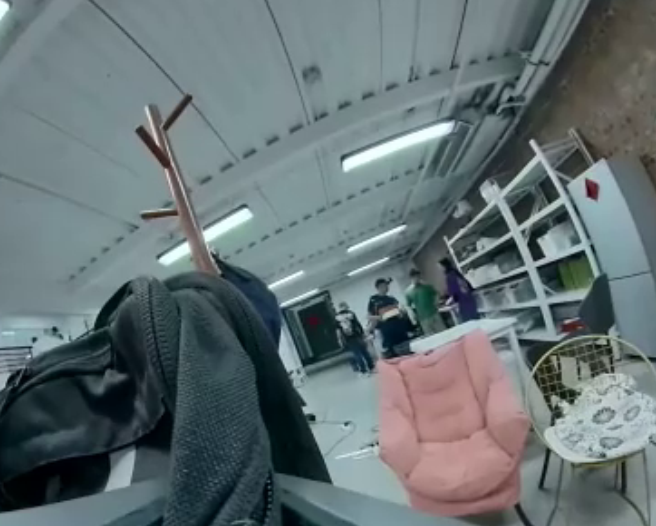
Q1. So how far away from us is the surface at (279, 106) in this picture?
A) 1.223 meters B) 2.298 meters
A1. B

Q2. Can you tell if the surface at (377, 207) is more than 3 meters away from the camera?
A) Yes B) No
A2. A

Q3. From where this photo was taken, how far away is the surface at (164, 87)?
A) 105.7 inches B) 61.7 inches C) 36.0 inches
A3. B

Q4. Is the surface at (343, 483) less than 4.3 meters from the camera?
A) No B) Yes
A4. B

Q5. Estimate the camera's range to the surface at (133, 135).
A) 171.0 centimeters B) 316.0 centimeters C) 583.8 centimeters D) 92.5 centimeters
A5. A

